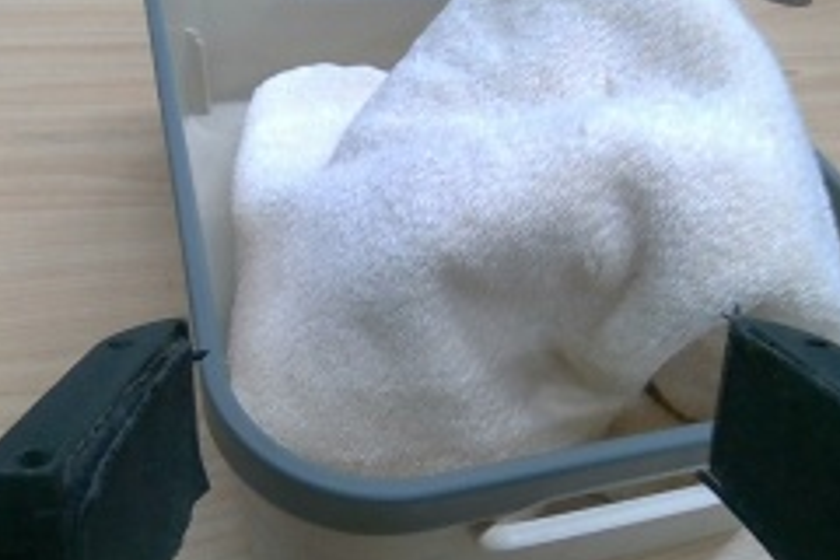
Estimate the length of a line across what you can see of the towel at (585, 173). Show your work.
Physical size ≈ 15.5 cm
Edge pixels: (236, 245), (802, 129)
Size in pixels = sqrt((802 - 236)^2 + (245 - 129)^2) = 578 px
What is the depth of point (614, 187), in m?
0.17
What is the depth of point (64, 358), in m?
0.26
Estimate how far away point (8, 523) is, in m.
0.07
